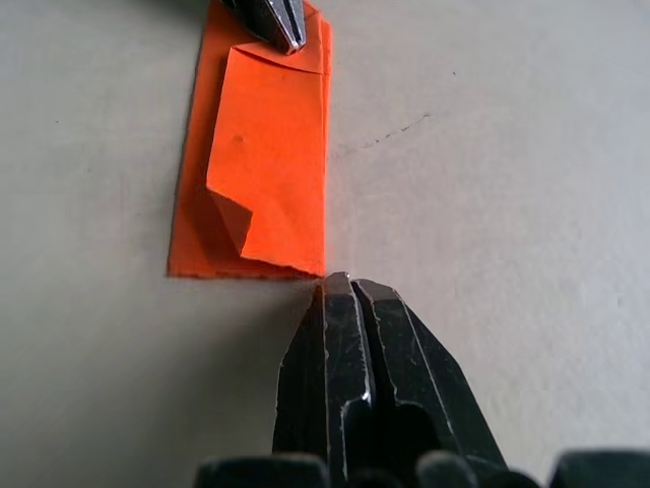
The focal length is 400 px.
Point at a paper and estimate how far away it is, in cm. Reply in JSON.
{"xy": [256, 167], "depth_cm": 11.5}
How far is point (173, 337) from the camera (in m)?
0.098
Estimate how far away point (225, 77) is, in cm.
13.1
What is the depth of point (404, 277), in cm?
11.1
